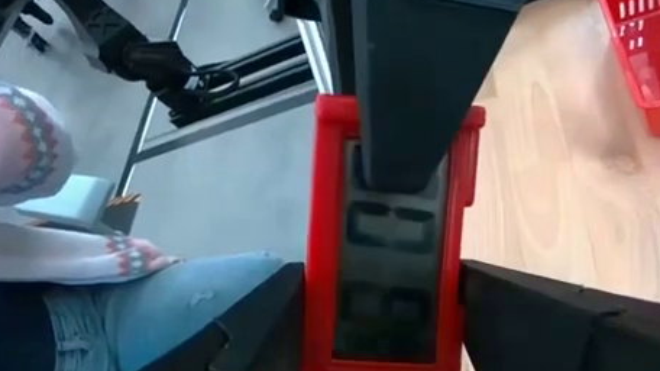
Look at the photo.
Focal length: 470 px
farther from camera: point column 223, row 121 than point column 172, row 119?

Yes

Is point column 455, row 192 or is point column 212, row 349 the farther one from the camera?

Point column 455, row 192

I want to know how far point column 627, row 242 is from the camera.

31 cm

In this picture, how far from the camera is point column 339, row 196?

10 cm

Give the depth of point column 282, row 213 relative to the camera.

162 cm

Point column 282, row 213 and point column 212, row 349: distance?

156 cm

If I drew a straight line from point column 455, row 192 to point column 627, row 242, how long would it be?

28 cm

